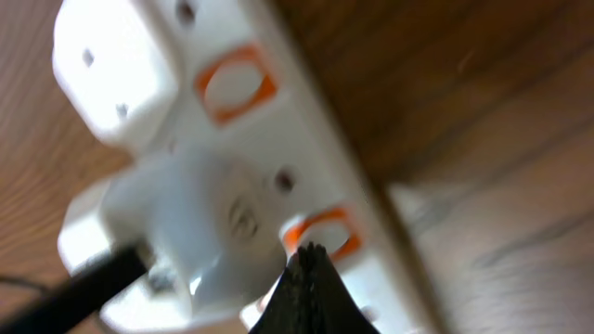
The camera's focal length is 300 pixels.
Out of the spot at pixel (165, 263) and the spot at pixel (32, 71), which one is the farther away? The spot at pixel (32, 71)
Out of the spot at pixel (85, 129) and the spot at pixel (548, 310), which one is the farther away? The spot at pixel (85, 129)
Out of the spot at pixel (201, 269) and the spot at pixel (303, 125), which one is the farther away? The spot at pixel (303, 125)
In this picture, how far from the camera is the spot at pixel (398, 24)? 8.5cm
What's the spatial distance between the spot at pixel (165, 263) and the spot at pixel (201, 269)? 0.8cm
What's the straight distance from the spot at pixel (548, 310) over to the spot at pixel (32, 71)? 24.5cm
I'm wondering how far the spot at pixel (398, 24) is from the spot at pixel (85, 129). 15.5cm
